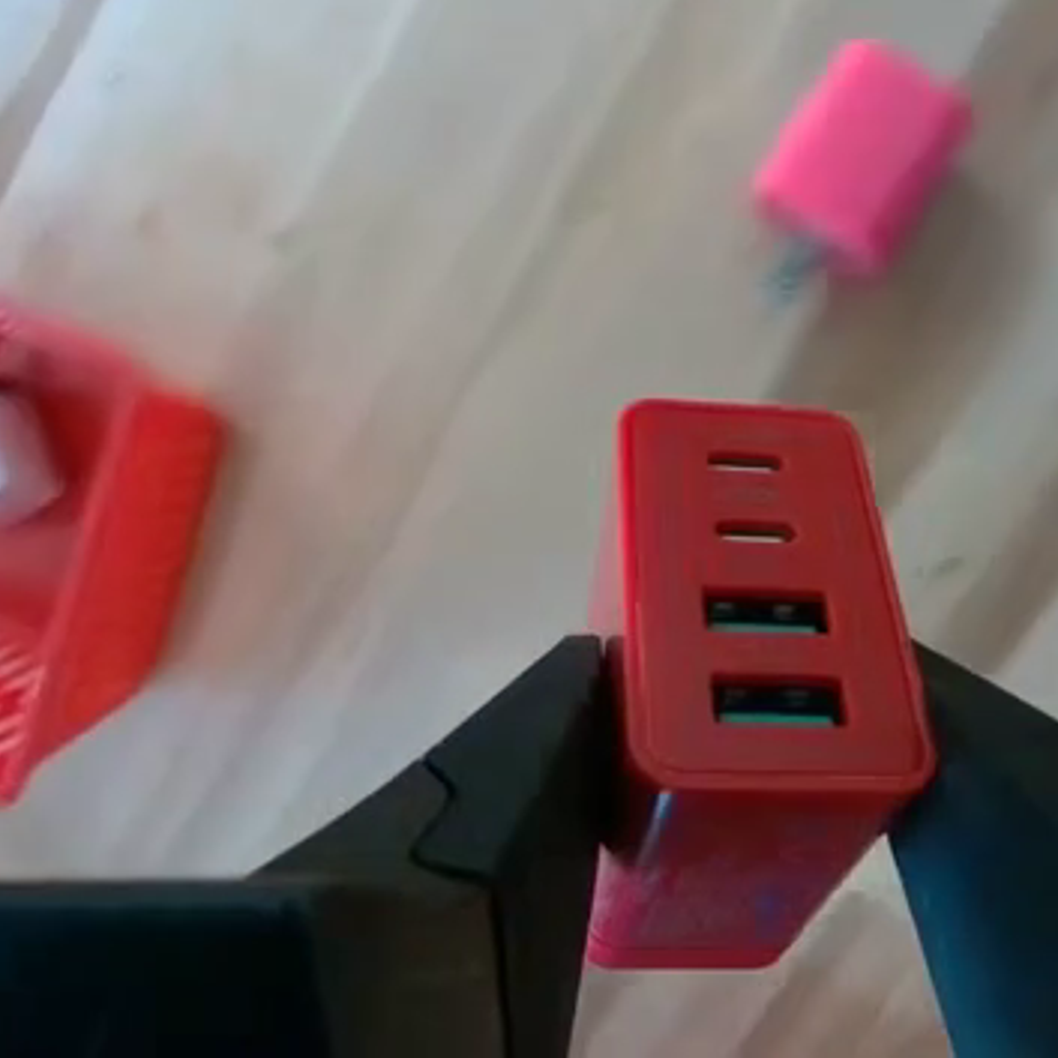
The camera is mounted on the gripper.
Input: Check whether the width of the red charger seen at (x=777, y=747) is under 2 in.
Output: yes
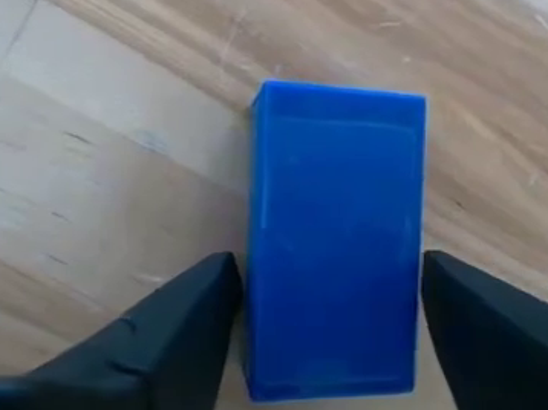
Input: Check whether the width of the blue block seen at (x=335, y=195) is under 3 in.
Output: yes
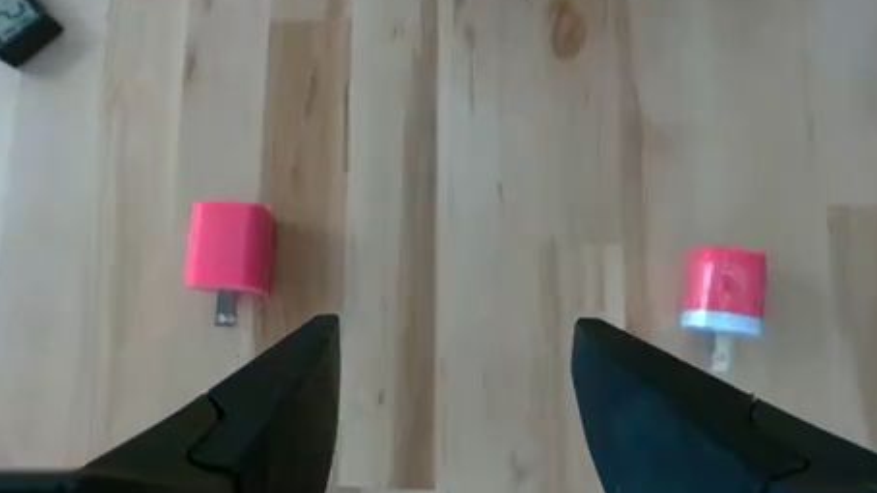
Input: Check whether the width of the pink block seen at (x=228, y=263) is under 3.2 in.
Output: yes
